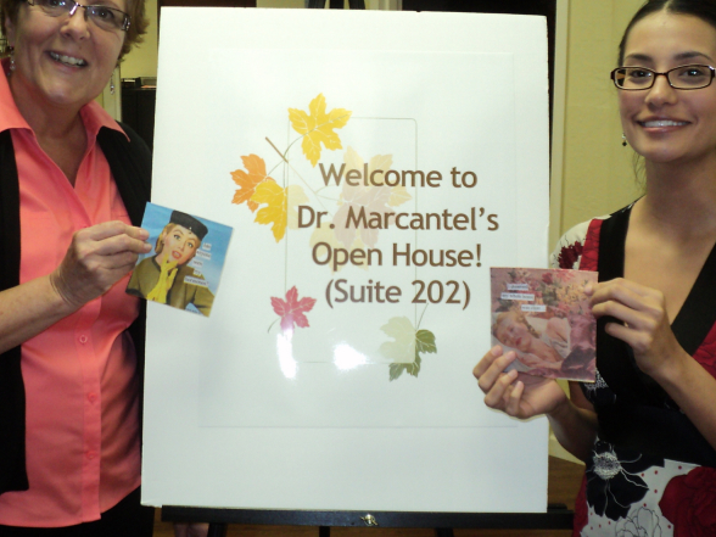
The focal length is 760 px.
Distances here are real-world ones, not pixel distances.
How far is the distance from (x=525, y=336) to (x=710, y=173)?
0.40 metres

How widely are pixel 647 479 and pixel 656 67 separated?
0.62 meters

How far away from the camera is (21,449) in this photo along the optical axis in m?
1.18

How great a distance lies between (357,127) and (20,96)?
550 millimetres

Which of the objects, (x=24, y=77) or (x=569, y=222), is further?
(x=569, y=222)

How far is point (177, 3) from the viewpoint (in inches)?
271

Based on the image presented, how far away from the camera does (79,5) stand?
46.9 inches

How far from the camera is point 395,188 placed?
1.22 metres

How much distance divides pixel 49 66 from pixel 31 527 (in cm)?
73

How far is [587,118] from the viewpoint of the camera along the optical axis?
11.1ft

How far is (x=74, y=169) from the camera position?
129 centimetres

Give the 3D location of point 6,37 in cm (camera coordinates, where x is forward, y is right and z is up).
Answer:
(127, -58, 39)

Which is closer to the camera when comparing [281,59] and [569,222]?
[281,59]

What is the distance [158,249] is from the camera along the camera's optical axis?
1.10 m

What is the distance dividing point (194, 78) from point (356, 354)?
0.51 m

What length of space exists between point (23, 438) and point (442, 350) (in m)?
0.66

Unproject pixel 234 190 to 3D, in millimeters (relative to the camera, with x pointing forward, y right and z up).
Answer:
(1213, -196, 124)

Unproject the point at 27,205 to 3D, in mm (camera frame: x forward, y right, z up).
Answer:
(1194, -516, 99)

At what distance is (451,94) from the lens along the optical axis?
4.01ft

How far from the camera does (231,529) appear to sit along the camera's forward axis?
2976 millimetres
